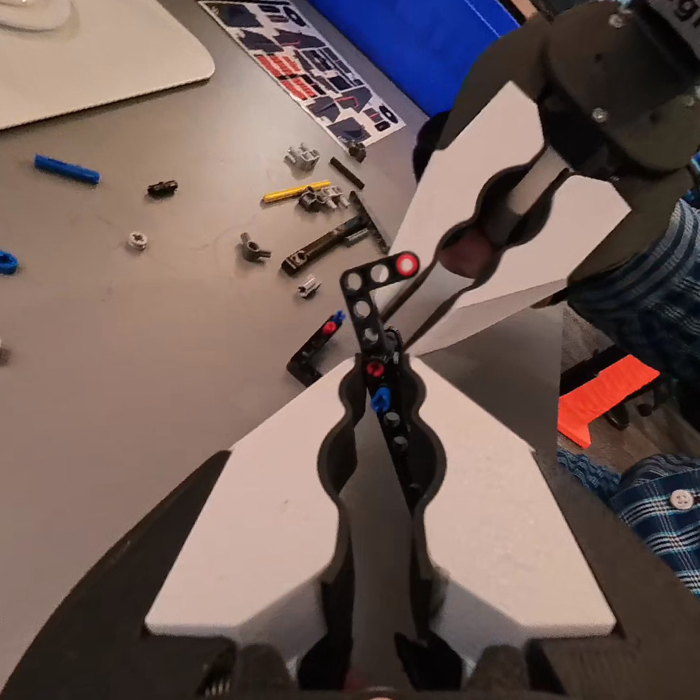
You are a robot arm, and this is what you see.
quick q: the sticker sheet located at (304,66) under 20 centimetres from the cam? No
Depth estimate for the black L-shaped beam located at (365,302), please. 13.5 centimetres
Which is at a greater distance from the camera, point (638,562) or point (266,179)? Point (266,179)
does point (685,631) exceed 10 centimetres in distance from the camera No
